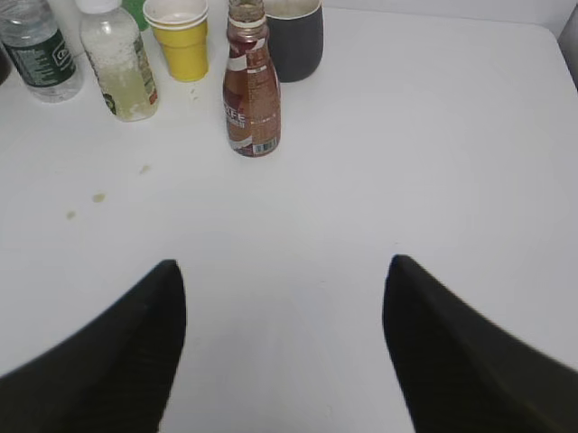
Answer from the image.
[INFO] Cam-frame TCP up/down to face the cup at (293, 20): up
[INFO] the cup at (293, 20) side-to-side offset from the fingertips (cm): 1.6 right
[INFO] the cup at (293, 20) forward distance from tips along the tool axis (cm): 41.5
